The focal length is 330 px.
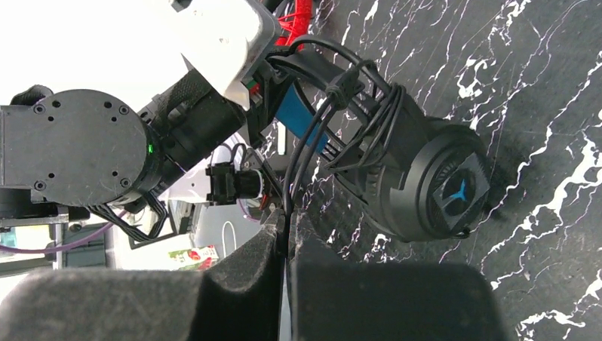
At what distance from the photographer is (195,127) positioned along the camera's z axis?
0.235 meters

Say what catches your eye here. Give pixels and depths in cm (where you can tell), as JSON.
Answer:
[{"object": "thin cable", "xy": [383, 123]}, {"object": "ear cup", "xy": [431, 190], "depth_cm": 23.3}]

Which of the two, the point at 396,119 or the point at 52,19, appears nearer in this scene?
the point at 396,119

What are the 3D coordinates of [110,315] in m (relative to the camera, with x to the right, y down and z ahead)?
(-0.018, 0.014, 0.030)

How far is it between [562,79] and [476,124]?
3.11 inches

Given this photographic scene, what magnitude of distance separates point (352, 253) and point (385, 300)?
474 millimetres

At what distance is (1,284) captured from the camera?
2407mm

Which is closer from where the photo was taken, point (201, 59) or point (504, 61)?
point (201, 59)

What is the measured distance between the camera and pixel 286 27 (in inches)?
21.14

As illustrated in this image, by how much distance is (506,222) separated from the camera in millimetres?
308

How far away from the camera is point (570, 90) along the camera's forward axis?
267mm

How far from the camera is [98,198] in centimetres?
18.9

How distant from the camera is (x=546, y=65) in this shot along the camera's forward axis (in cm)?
28.2

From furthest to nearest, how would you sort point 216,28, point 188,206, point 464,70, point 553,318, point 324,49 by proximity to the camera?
point 188,206 > point 324,49 > point 464,70 > point 553,318 > point 216,28

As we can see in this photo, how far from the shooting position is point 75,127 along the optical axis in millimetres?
184

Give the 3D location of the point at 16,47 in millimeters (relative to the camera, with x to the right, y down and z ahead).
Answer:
(-548, -236, 637)

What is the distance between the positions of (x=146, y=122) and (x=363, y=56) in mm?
336

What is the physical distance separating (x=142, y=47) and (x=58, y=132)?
63.9cm
